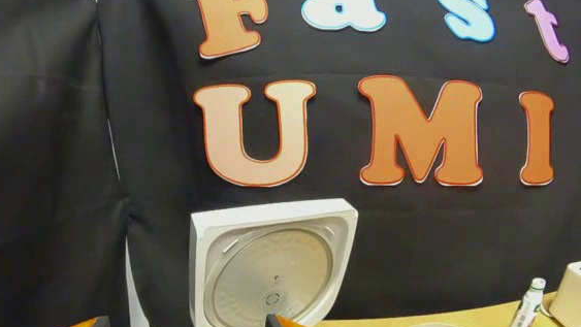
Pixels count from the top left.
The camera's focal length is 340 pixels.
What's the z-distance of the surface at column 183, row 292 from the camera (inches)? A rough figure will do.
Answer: Close to 36 inches.
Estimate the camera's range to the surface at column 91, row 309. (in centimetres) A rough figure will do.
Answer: 70 centimetres from the camera.
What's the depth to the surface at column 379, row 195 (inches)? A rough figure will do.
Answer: Looks like 32 inches.
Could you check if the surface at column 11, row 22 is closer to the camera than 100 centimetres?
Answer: Yes
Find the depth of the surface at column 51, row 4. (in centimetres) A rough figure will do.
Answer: 61 centimetres from the camera.
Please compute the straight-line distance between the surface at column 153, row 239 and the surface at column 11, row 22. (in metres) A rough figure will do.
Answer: Roughly 0.80 metres in a straight line.
